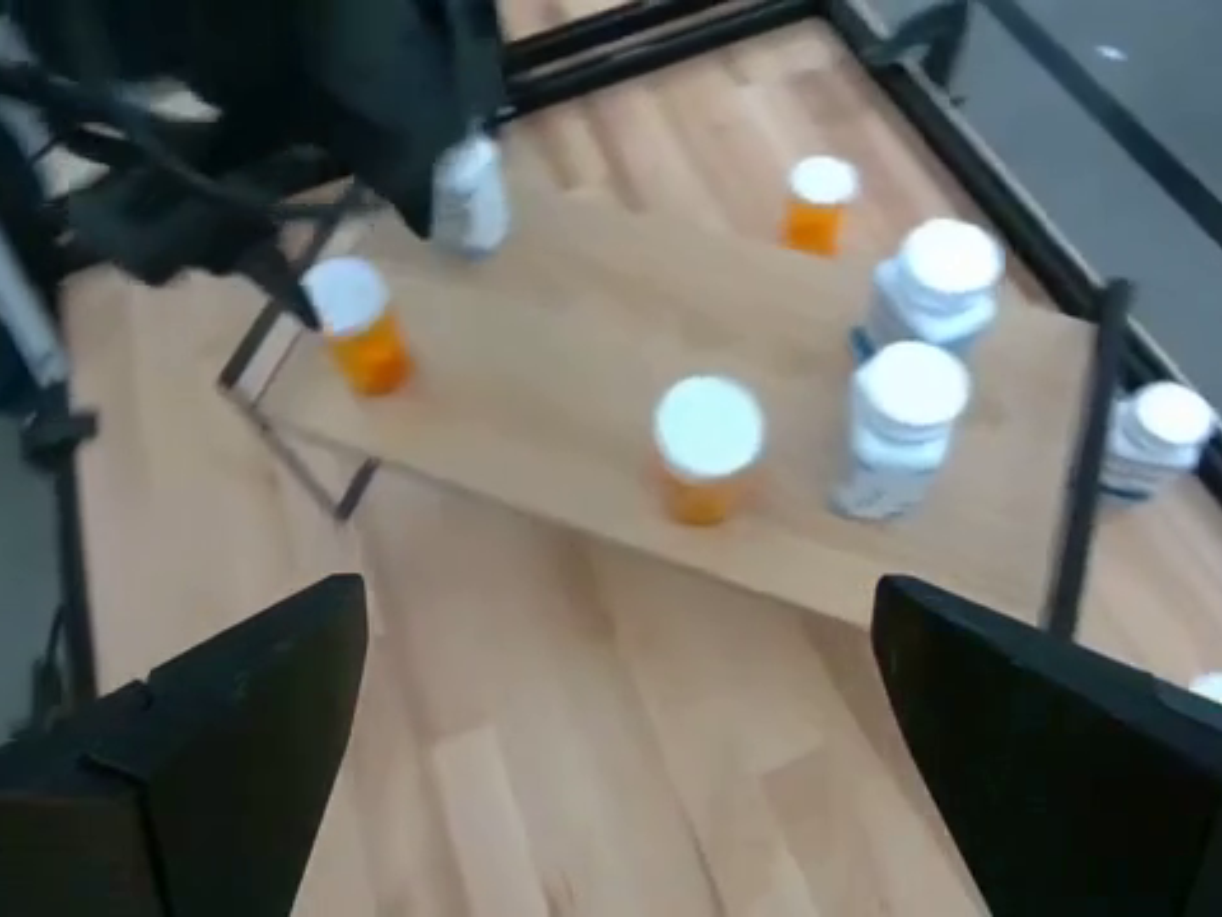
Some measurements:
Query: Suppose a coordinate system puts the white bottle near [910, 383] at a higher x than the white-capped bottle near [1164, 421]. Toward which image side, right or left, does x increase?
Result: Left
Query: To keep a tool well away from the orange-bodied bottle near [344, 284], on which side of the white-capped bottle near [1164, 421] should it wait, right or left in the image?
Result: Right
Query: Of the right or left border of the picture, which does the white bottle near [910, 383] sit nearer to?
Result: Right
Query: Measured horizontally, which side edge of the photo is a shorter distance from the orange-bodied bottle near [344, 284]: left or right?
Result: Left
